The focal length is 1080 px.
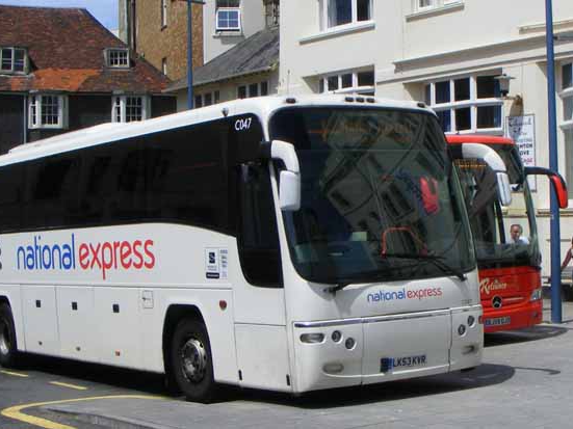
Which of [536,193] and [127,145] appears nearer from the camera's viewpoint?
[127,145]

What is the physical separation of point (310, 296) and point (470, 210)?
6714 millimetres

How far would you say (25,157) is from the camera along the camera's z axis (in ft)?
54.2

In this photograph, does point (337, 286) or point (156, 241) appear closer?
point (337, 286)

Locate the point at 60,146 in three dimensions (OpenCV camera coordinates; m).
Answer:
(-3.26, -0.98, 15.55)

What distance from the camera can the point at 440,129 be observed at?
12.2m

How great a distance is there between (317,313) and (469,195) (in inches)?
273

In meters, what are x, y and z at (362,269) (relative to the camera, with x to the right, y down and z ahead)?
(0.77, 0.56, 11.00)

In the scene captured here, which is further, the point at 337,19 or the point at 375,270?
the point at 337,19

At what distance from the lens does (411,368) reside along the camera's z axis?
1131 cm

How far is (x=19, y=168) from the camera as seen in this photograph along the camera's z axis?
54.8ft

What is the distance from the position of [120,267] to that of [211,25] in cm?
4320

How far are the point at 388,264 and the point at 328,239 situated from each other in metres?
0.75

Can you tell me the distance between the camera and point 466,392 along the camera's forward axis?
12.0m

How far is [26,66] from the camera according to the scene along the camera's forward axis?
2284 inches

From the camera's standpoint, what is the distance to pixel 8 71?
57.7 m

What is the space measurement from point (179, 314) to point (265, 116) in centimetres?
284

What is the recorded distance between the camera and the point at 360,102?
38.7ft

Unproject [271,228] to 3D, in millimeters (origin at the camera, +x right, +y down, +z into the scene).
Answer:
(-147, 137, 10946)

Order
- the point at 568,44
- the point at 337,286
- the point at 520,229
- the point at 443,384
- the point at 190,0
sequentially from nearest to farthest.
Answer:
the point at 337,286 → the point at 443,384 → the point at 520,229 → the point at 568,44 → the point at 190,0

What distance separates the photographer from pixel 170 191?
502 inches

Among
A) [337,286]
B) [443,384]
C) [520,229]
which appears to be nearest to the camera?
[337,286]

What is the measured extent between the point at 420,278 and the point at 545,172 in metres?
6.21
